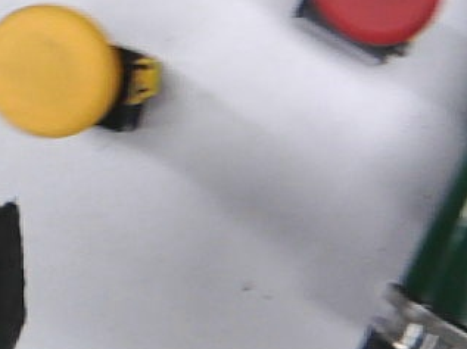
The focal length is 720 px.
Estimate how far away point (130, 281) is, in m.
0.271
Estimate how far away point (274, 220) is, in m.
0.272
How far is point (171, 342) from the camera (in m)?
0.269
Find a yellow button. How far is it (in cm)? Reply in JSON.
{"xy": [52, 71], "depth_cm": 20.1}
